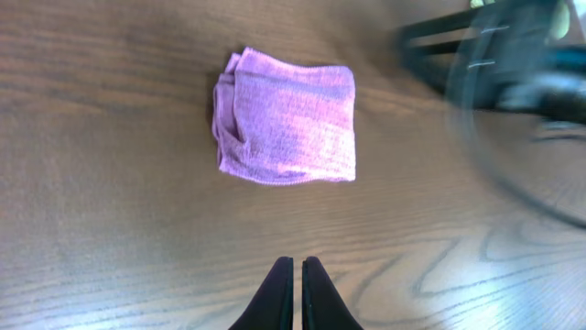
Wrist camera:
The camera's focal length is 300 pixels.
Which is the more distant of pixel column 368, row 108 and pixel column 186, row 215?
Farther: pixel column 368, row 108

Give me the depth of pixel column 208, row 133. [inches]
About 11.2 inches from the camera.

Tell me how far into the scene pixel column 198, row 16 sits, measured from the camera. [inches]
It's about 11.9 inches away.

